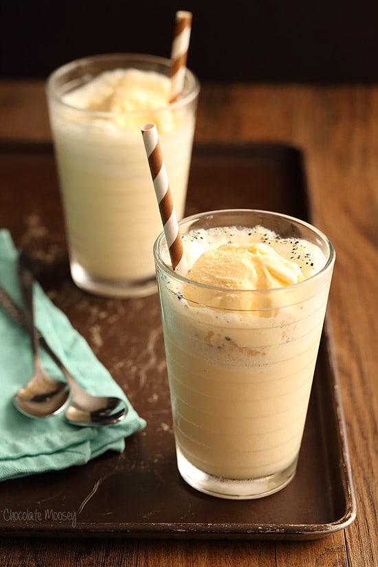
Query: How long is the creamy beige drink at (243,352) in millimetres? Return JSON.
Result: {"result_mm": 140}
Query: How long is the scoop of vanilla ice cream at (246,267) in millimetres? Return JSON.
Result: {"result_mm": 67}
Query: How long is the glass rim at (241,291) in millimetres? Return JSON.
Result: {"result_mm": 89}
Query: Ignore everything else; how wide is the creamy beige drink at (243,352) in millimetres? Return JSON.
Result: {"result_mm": 75}
